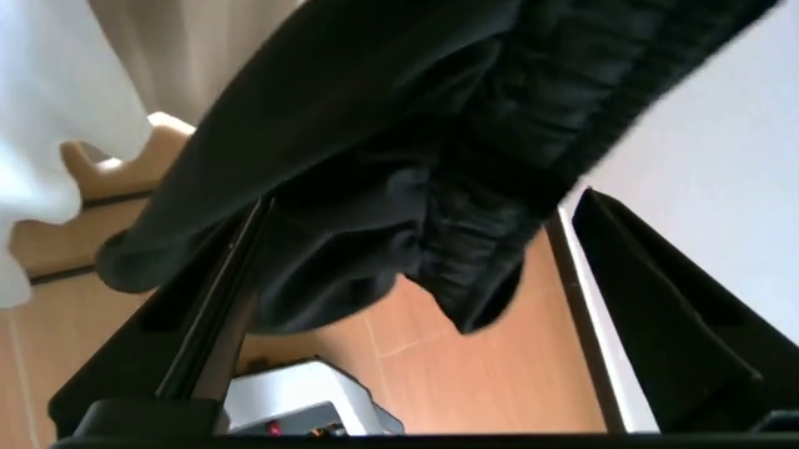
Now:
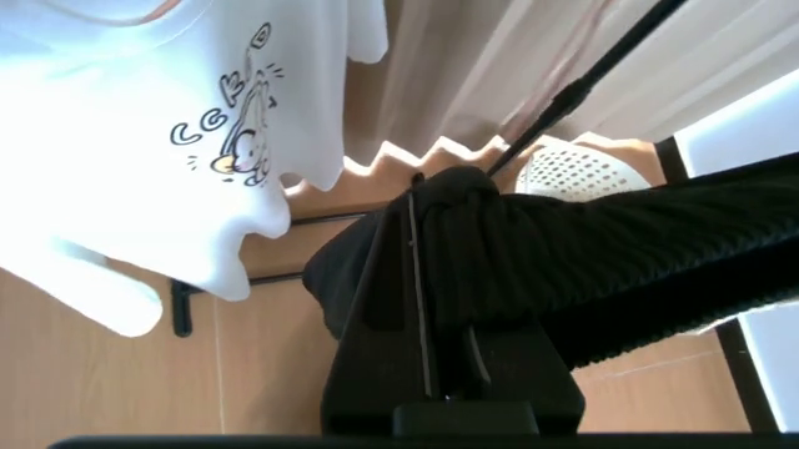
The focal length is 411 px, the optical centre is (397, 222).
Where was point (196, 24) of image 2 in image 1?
out of view
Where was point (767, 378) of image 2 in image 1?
[593, 307]
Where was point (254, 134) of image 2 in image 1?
out of view
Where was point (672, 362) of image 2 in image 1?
[522, 304]
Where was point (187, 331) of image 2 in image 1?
out of view
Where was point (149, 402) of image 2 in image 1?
out of view
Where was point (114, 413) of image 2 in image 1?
out of view
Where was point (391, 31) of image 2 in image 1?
out of view
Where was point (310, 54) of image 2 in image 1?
out of view
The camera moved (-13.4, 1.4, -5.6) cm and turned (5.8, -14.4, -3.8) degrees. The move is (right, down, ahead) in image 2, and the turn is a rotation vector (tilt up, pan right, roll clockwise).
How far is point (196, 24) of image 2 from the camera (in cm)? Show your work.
In image 1: out of view, so can't triangulate
Depth ≈ 32.3 cm
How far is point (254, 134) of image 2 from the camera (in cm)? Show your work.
In image 1: out of view, so can't triangulate
Depth ≈ 51.4 cm
